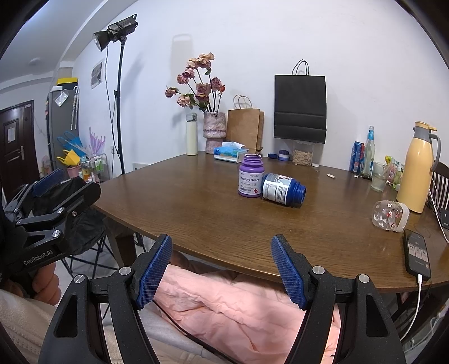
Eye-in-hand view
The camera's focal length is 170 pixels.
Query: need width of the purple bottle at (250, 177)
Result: 6.0 centimetres
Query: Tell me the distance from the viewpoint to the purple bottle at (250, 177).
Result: 40.4 centimetres
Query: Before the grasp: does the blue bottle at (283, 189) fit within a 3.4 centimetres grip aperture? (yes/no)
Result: no
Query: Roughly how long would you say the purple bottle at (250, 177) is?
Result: 10.8 centimetres
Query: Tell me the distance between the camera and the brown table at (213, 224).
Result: 31.5 centimetres
